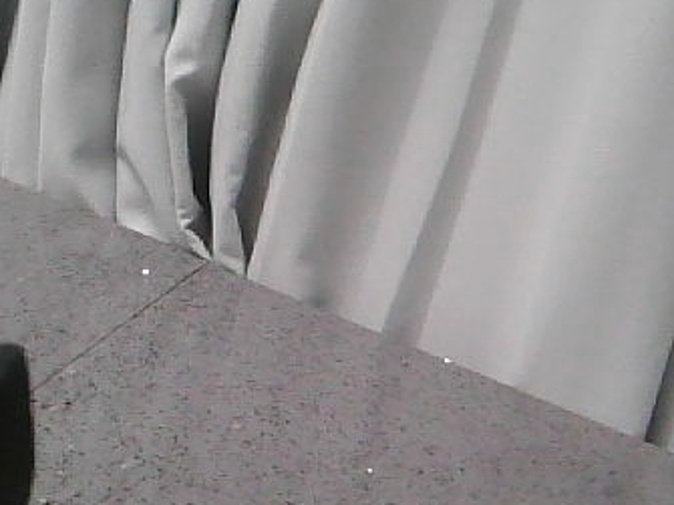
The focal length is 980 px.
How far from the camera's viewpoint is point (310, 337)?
661 millimetres

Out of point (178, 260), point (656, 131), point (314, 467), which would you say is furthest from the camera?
point (178, 260)

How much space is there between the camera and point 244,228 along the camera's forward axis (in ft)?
2.332

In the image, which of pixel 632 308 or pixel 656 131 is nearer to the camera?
pixel 656 131

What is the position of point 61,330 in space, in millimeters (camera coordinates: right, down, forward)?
(-161, 45, 595)

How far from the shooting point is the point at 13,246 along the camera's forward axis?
667mm

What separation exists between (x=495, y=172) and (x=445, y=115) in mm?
51

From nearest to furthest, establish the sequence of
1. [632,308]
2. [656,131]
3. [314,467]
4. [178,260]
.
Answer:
[314,467], [656,131], [632,308], [178,260]

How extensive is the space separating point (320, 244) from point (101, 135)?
18.3 centimetres

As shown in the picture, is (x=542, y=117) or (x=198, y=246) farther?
(x=198, y=246)

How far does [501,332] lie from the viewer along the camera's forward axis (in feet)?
2.212

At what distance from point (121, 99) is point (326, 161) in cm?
16.0

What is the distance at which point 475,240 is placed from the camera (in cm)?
67.3

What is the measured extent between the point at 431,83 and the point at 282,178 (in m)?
0.121

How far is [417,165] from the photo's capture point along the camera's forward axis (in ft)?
2.195

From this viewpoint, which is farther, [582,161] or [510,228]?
[510,228]

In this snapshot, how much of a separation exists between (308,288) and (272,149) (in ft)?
0.338

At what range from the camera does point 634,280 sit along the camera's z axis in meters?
0.617

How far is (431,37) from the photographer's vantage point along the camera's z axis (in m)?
0.641

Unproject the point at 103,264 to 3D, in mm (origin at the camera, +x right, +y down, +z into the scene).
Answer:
(-157, 7, 676)

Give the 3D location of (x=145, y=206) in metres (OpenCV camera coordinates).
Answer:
(-0.140, -0.034, 0.730)

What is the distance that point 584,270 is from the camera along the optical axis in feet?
2.053

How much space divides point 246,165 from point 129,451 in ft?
0.772
